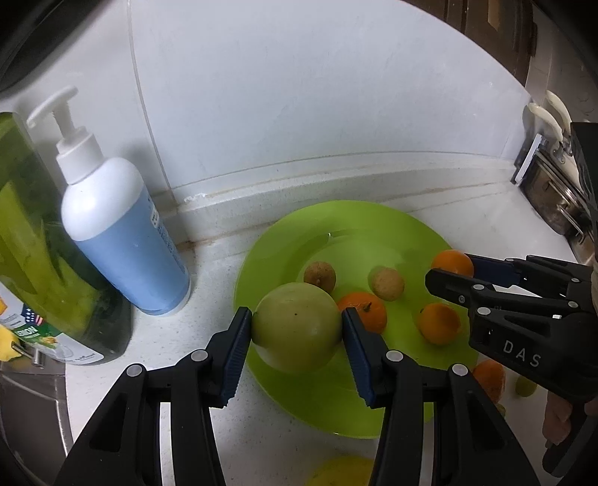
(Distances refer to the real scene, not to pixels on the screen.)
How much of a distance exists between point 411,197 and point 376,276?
0.568ft

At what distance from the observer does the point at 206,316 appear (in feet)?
0.583

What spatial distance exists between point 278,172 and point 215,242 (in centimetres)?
9.6

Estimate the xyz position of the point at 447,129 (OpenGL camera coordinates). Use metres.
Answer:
(0.207, 0.171, -0.229)

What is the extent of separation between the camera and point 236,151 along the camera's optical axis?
0.183 m

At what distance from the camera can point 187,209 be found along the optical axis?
0.195 metres

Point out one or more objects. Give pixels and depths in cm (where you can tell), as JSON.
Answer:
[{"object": "green bottle", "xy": [41, 243]}, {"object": "white-and-blue pump bottle", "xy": [120, 236], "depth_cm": 9.7}, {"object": "large round pale-green fruit", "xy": [297, 329], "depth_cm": 9.3}]

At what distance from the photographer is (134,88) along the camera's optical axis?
0.335 feet

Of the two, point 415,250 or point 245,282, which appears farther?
point 415,250

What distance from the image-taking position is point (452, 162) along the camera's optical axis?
0.273 m

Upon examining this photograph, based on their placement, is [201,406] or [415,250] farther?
[415,250]

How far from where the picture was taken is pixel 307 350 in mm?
92

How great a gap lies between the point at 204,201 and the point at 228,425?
0.191 m

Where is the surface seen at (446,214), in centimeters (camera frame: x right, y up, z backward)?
(20.8, 5.4, -26.6)

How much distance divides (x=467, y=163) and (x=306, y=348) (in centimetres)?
39.1

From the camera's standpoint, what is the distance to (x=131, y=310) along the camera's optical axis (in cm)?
17.3

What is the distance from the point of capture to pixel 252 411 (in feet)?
0.437

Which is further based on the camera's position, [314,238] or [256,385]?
[314,238]
